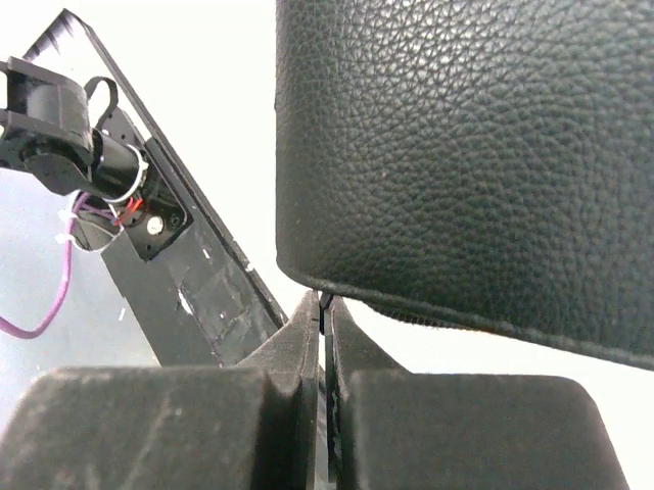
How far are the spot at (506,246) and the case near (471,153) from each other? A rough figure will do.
Around 2 cm

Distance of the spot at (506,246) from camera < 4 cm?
No

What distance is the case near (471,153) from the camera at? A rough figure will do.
Around 8 cm

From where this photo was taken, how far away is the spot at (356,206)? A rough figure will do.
Around 9 cm

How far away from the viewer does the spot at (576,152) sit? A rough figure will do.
Around 8 cm

